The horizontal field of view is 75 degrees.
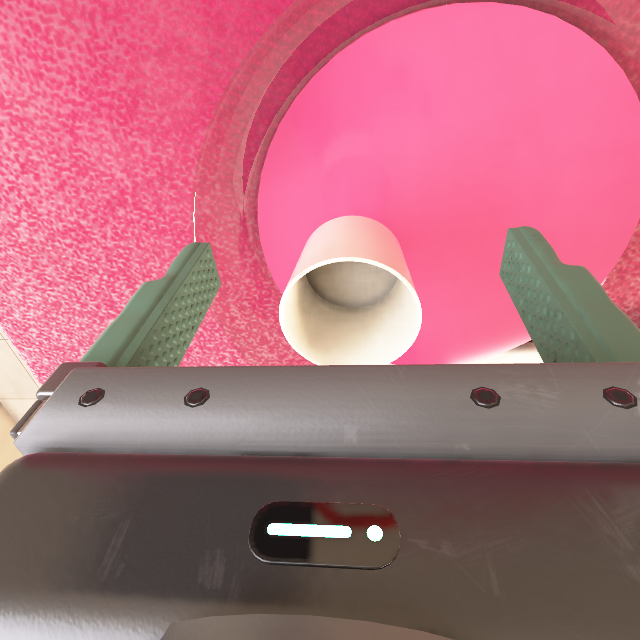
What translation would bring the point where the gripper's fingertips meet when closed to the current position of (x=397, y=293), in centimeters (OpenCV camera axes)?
(3.2, 0.9, 8.0)

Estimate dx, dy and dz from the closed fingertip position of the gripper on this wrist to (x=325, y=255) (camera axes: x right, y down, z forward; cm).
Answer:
(-1.0, -0.6, 2.9)

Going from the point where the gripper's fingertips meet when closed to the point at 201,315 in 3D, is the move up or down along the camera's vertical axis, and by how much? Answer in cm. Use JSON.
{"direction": "down", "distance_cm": 2.2}

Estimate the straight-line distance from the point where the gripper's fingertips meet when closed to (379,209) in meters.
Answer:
0.143

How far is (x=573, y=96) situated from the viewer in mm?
240

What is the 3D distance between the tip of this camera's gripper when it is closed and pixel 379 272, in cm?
8.7

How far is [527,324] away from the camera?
13.2cm

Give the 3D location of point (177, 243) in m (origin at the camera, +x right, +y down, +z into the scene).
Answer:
(-0.124, -0.066, 0.361)

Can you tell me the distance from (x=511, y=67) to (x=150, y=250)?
30.2cm

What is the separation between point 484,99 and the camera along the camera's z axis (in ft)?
0.804

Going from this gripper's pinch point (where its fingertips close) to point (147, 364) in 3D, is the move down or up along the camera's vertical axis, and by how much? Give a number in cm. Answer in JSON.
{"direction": "down", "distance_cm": 3.6}

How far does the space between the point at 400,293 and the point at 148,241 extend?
0.781 ft

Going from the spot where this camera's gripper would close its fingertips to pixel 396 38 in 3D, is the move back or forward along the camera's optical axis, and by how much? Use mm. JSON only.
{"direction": "forward", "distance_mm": 69}

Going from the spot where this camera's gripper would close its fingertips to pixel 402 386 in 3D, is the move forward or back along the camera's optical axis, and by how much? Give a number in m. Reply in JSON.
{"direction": "back", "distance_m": 0.088}

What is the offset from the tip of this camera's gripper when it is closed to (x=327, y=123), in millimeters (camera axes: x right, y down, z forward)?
(-8, -99, 99)

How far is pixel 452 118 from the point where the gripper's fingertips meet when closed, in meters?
0.150

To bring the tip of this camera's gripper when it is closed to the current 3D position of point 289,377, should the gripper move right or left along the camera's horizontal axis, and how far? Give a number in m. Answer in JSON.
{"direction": "left", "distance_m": 0.019}

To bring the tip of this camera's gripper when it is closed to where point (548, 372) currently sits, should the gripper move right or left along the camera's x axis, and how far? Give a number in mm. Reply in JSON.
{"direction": "right", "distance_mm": 27}

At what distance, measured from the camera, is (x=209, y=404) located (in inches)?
2.91

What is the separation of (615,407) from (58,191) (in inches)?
15.68
